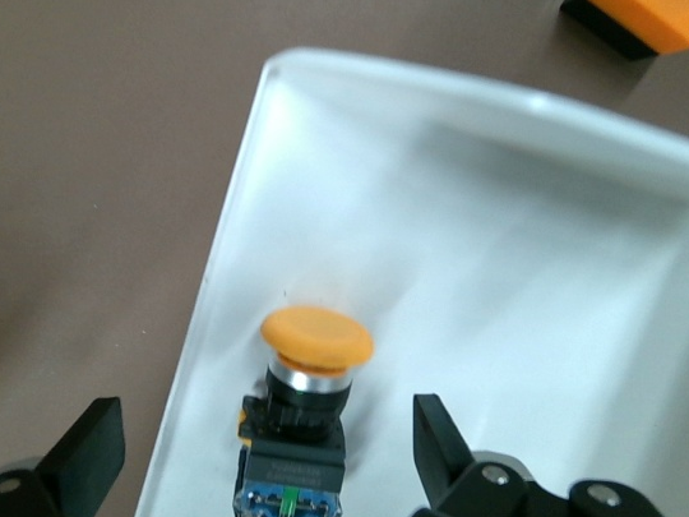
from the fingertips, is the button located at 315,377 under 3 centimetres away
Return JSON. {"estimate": true}
